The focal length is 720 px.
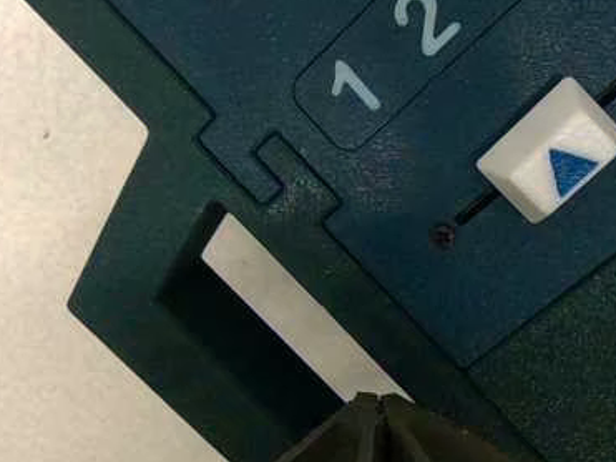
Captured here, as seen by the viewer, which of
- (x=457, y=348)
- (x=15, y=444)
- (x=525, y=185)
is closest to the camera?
(x=525, y=185)

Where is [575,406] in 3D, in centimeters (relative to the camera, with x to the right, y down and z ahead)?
(4.8, 3.1, 12.5)

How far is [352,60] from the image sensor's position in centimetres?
11.6

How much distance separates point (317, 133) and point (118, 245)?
0.134 feet

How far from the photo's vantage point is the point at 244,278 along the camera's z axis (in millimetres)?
222

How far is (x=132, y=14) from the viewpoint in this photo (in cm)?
11.8

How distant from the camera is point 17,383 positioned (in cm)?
24.4

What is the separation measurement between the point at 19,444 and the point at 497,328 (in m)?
0.194

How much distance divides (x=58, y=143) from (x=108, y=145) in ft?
0.051

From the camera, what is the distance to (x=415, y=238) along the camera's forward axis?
0.398 ft

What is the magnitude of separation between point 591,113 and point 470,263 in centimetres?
3.2

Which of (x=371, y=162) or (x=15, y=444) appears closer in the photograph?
(x=371, y=162)

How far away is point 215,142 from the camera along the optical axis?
0.122m

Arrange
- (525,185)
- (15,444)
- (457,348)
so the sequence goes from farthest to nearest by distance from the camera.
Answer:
(15,444)
(457,348)
(525,185)

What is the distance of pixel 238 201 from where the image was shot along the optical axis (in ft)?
0.406

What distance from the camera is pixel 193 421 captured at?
0.137 metres

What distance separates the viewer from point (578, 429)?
126 mm

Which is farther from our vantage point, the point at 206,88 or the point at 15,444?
the point at 15,444

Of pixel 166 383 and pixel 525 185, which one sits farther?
pixel 166 383

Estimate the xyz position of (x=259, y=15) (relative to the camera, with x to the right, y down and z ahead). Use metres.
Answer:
(-0.007, -0.033, 0.116)

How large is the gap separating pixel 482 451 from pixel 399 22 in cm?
6.6

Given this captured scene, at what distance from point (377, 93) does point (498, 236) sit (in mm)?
31

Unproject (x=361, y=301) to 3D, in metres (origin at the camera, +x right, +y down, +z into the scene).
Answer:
(0.009, 0.012, 0.125)
